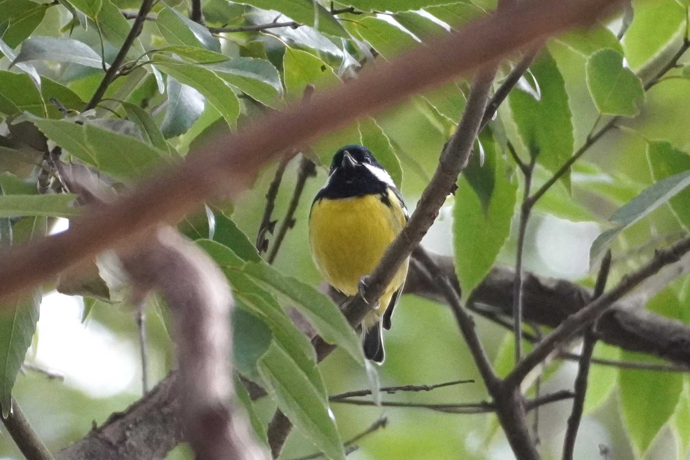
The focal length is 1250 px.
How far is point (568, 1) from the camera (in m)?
0.250
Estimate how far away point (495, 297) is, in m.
0.633
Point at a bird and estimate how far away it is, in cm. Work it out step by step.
Location: (358, 235)
Edges: (348, 146), (375, 361)
Size in the image = sqrt((375 - 348)^2 + (361 - 146)^2) = 217 px
Actual size ≈ 11.7 cm
Distance from the camera = focal length * actual size / size in the image = 1250 * 11.7 / 217 = 67.4 cm
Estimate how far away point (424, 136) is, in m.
0.573
